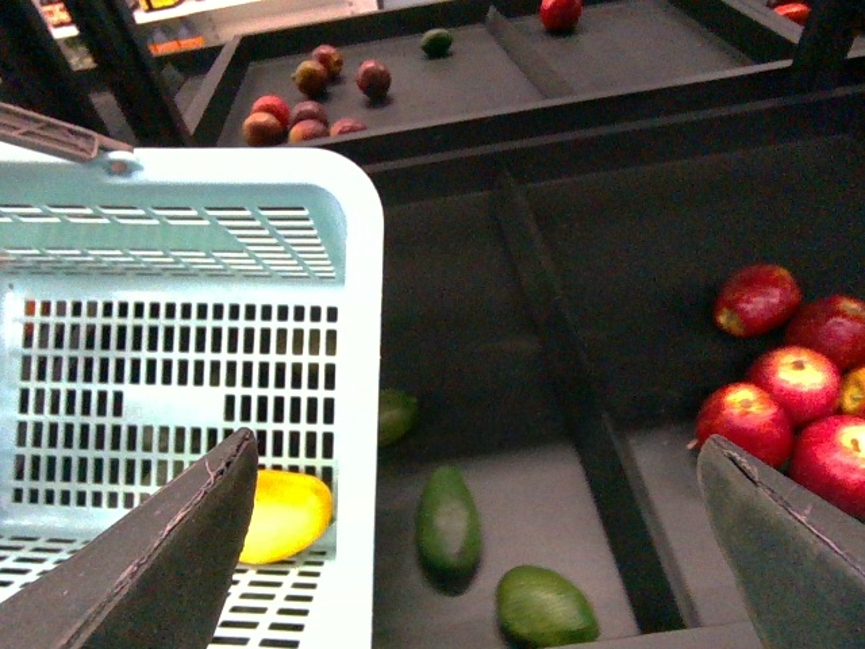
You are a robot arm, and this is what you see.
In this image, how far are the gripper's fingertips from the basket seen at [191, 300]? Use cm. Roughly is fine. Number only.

41

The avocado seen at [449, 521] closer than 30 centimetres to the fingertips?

No

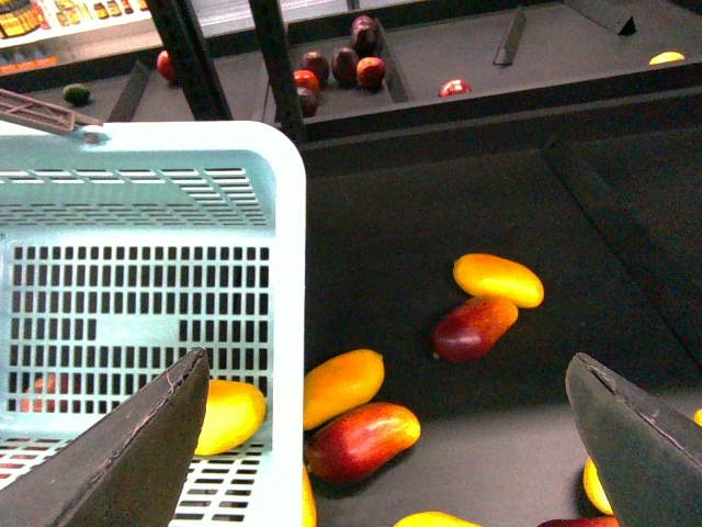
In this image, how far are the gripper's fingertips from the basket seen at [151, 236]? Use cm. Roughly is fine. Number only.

43

